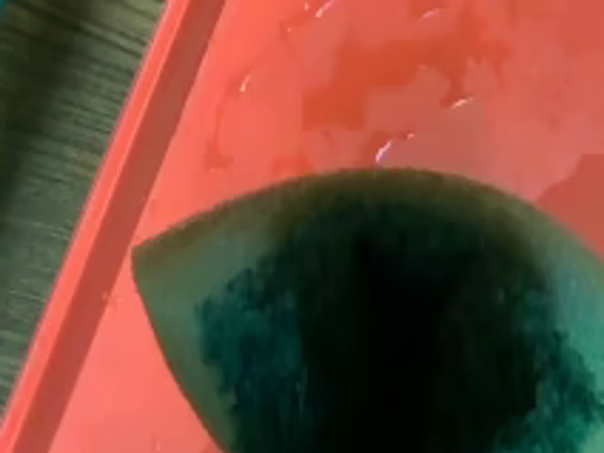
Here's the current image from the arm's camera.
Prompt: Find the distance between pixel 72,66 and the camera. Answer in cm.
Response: 18.7 cm

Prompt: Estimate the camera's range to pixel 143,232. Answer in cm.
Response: 19.6 cm

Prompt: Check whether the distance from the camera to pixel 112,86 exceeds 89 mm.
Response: yep

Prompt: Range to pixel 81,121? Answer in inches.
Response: 7.5 in

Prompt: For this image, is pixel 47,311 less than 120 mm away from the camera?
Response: nope

